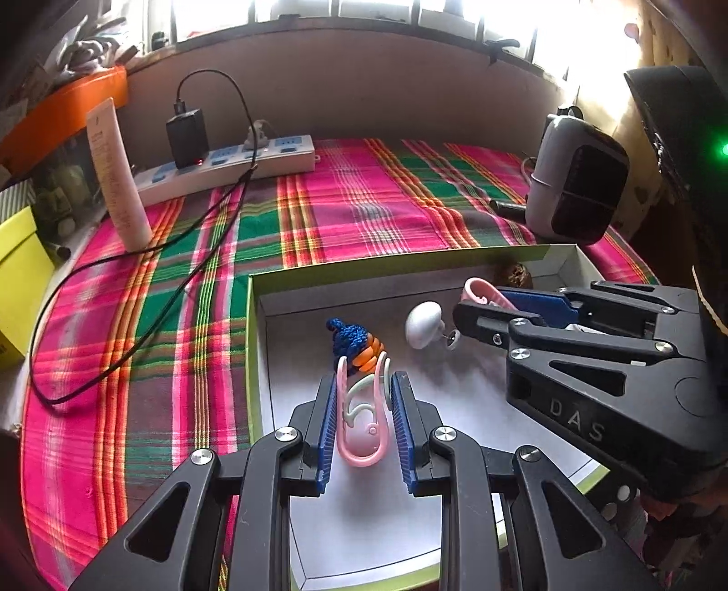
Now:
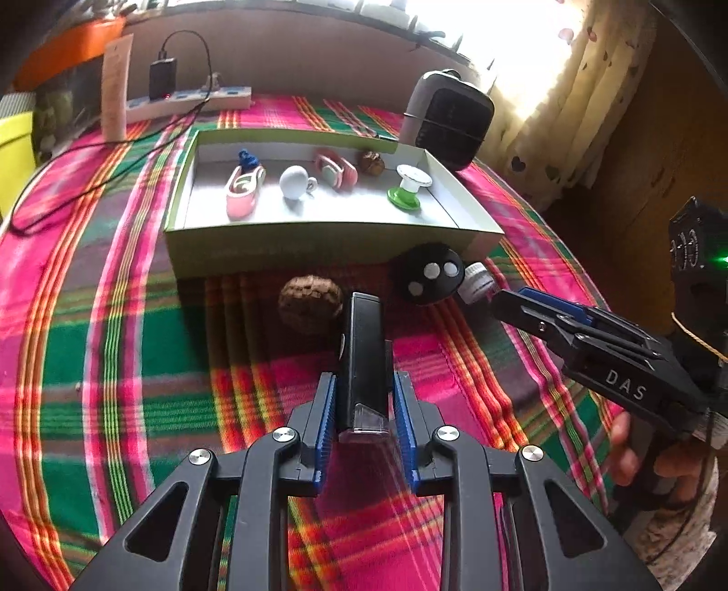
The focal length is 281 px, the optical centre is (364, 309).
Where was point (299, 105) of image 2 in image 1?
[378, 154]
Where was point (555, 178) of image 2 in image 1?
[645, 202]
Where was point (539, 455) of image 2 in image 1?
on the gripper
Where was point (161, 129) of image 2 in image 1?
[199, 221]
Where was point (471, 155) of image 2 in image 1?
[605, 227]
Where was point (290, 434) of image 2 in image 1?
on the gripper
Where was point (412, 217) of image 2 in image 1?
hidden
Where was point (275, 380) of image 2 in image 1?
out of view
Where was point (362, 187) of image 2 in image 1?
hidden
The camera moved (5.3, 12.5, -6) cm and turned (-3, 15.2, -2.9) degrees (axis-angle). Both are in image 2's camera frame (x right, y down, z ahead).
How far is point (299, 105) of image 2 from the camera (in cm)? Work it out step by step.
In image 1: (378, 154)
Lens distortion: too large to triangulate
Depth by eye ~ 38.1 cm
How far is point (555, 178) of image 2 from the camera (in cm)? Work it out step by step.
In image 1: (645, 202)
Lens distortion: too large to triangulate
Depth by eye ~ 69.6 cm
